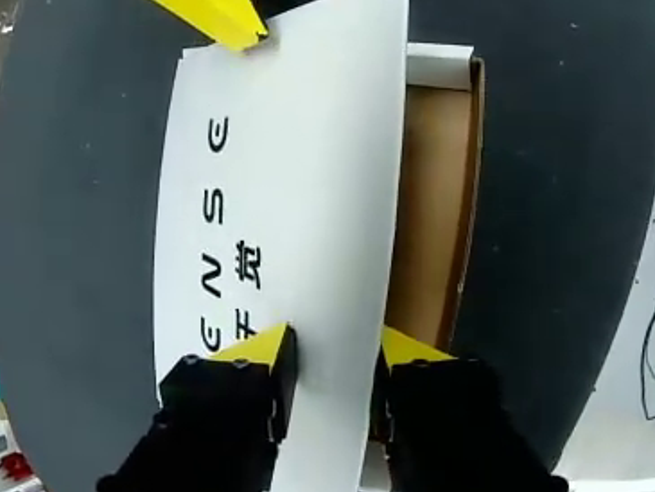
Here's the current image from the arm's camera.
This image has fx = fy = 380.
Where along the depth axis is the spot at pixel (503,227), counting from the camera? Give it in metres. 0.16 meters
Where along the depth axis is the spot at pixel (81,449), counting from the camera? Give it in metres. 0.33 meters
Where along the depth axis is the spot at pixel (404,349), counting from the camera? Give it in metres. 0.10 meters
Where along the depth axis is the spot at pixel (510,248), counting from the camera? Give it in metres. 0.16 meters
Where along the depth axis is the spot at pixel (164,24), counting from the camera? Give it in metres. 0.21 meters
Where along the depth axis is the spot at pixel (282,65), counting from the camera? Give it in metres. 0.12 meters
